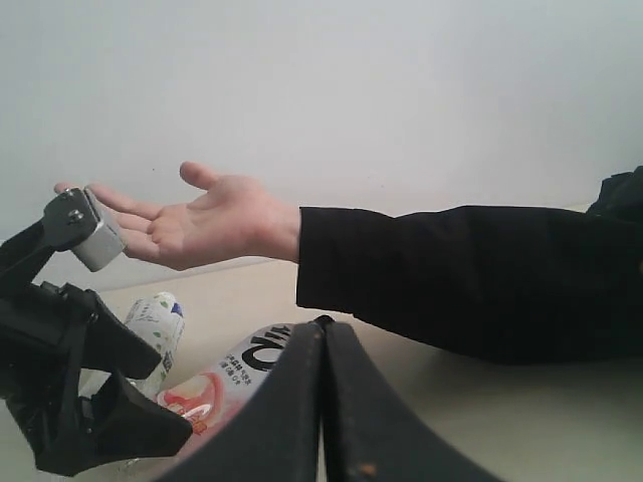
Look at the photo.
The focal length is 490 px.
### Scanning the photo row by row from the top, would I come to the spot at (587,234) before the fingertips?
yes

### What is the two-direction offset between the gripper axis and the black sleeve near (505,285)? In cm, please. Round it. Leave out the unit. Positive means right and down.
+13, +8

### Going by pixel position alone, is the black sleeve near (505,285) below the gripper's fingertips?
no

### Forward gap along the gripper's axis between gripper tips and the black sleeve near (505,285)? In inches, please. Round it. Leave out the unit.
8

